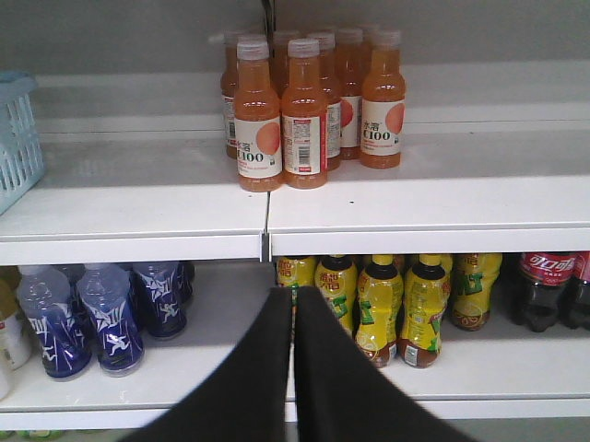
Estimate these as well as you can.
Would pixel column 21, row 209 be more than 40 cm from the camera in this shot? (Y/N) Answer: Y
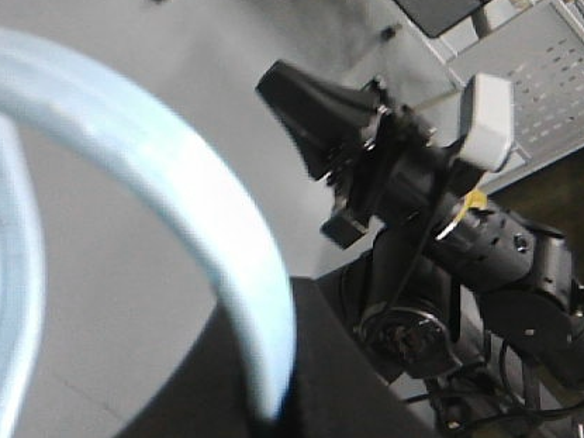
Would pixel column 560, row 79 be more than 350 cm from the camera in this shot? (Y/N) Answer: N
